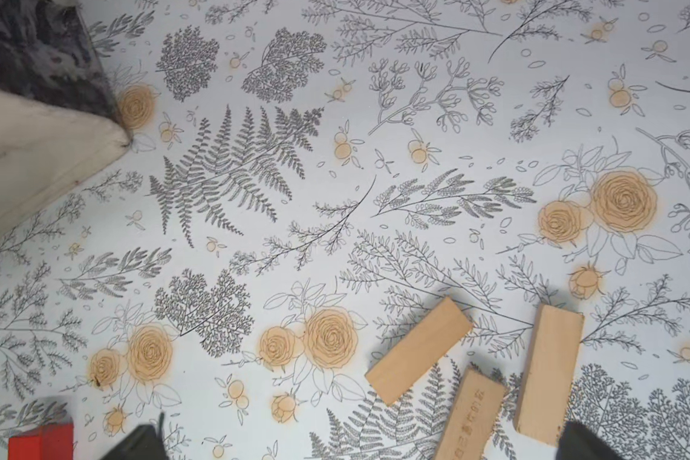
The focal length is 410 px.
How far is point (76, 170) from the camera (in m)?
0.360
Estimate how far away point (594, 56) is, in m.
0.290
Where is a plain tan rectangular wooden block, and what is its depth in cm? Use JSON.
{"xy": [442, 327], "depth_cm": 26.9}
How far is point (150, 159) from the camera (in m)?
0.350
